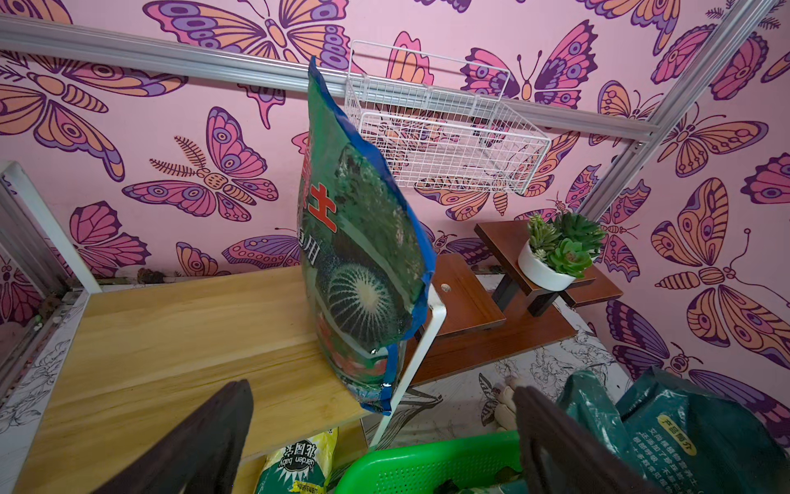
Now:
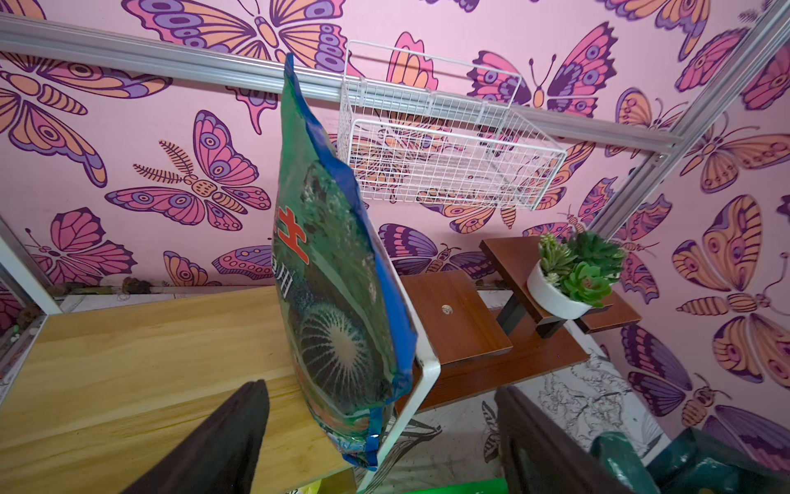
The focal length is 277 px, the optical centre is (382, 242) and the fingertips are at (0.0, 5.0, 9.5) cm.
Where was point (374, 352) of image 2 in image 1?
[395, 295]
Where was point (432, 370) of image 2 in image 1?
[439, 313]
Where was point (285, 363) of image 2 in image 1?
[305, 331]
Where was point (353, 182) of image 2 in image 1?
[380, 158]
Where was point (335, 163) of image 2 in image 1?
[364, 144]
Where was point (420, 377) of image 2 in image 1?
[430, 318]
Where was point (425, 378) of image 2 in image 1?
[434, 319]
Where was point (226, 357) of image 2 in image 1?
[252, 327]
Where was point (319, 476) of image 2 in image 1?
[340, 422]
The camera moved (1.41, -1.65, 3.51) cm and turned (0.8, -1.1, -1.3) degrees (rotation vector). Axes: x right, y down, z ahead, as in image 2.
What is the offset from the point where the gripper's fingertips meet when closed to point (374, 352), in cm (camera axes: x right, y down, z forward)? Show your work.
Match in image 1: (395, 295)
Lens distortion: small
Corrected for the turn = (395, 295) rotated by (-0.8, 1.1, 1.3) degrees = (399, 299)
Shift in y = 299 - 352 = -53 px
Pixels from centre = 299 - 242 = 57 px
Depth = (focal length · move down - pixels from centre · move ahead) / shift = (277 · (-1.65) - 57 · 3.51) / (-53) = (-457.05 - 200.07) / (-53) = -657.12 / (-53) = 12.4 cm
Right of the camera ≈ -0.4 cm
Down from the camera ≈ 4.6 cm
Offset = (right, down, depth) - fingertips = (-0.4, 4.6, 12.4) - (0.0, 5.0, 9.5) = (-0.4, -0.4, 2.9) cm
Between the fingers? no
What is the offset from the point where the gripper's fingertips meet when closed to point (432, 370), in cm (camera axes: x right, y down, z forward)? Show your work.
Match in image 1: (439, 313)
Lens distortion: small
Corrected for the turn = (439, 313) rotated by (-0.8, 1.1, 1.3) degrees = (443, 319)
Shift in y = 319 - 370 = -51 px
Pixels from centre = 319 - 242 = 77 px
Depth = (focal length · move down - pixels from centre · move ahead) / shift = (277 · (-1.65) - 77 · 3.51) / (-51) = (-457.05 - 270.27) / (-51) = -727.32 / (-51) = 14.3 cm
Right of the camera ≈ 2.6 cm
Down from the camera ≈ 6.2 cm
Offset = (right, down, depth) - fingertips = (2.6, 6.2, 14.3) - (0.0, 5.0, 9.5) = (2.6, 1.2, 4.8) cm
Between the fingers? no
